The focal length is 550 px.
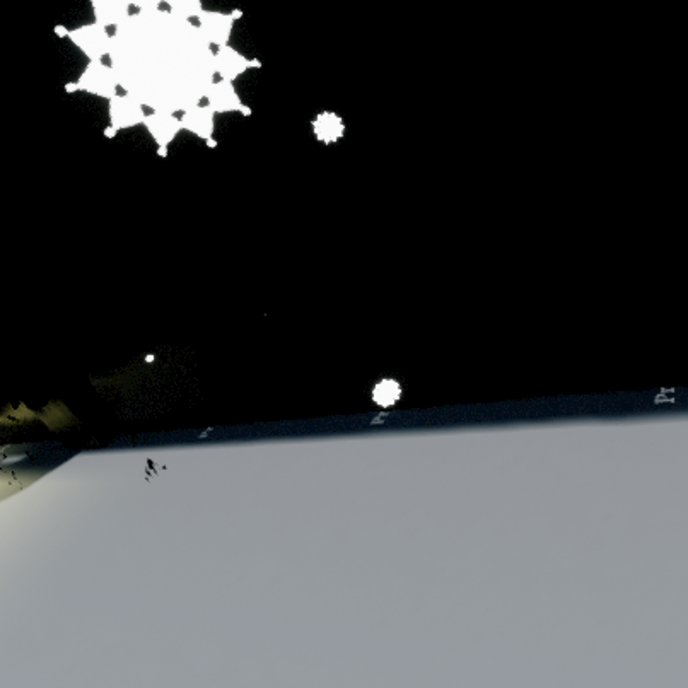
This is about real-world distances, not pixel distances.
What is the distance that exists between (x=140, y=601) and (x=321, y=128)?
4.10 m

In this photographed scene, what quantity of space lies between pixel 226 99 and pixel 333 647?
12.1 ft

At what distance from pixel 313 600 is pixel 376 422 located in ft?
5.66

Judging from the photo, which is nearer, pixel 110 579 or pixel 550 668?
pixel 550 668

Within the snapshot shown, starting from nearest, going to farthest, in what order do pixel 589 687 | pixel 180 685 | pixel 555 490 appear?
pixel 589 687 → pixel 555 490 → pixel 180 685

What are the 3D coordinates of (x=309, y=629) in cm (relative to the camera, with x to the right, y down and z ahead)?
(-18, 182, 386)

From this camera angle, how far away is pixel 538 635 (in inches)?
119

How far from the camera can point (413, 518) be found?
13.6 ft

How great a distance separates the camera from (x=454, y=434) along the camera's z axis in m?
4.64

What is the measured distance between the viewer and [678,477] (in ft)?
10.6

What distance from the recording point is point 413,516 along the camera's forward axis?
4146mm

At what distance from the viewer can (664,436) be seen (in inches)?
139

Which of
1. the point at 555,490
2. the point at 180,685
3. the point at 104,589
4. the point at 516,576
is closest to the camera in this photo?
the point at 516,576

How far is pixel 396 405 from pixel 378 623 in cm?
207

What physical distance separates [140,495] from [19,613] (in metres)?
1.33

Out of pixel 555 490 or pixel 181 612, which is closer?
pixel 555 490

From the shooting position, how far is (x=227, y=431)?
6733 mm

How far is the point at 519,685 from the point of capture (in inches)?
113

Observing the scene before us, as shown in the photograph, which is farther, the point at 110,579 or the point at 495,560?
the point at 110,579

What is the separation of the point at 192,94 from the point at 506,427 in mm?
4157

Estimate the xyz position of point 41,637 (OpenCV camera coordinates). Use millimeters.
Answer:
(-2468, 2414, 5324)

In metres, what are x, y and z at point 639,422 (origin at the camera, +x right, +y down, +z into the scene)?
(2.12, 0.55, 3.72)

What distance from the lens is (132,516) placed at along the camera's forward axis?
245 inches
